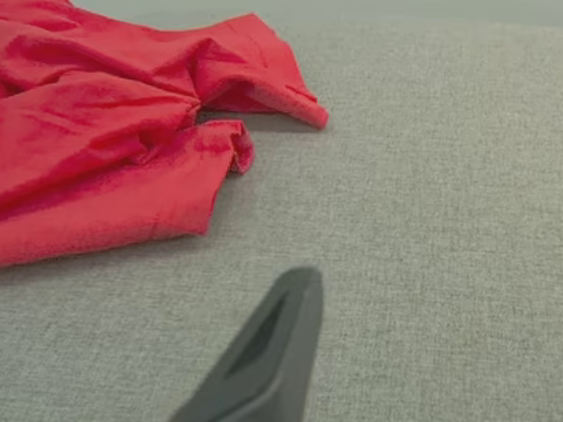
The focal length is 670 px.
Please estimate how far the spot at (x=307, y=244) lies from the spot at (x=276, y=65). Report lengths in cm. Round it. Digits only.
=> 13
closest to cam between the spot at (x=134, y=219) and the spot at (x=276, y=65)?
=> spot at (x=134, y=219)
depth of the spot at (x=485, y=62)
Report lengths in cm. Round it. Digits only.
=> 39
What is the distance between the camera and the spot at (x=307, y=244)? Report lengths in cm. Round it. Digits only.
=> 26
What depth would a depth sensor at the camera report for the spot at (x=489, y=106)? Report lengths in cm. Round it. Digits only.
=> 34
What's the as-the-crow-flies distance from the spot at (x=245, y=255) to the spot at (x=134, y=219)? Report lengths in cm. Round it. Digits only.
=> 4
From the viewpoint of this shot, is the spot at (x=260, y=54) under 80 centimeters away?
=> Yes
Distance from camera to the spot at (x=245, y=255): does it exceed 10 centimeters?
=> Yes
